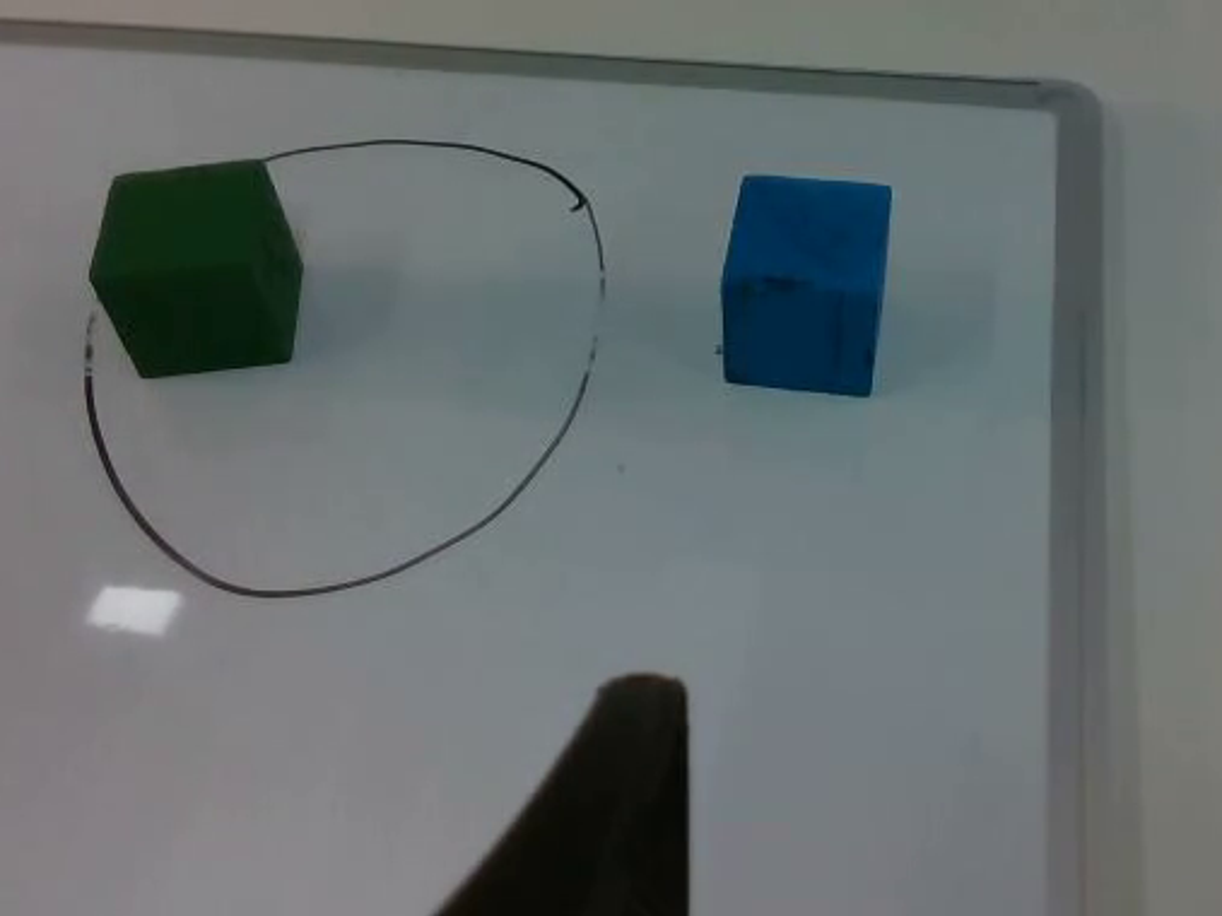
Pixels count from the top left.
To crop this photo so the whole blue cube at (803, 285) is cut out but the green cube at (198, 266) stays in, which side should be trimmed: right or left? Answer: right
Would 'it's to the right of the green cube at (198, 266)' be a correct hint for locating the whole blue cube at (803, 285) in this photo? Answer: yes
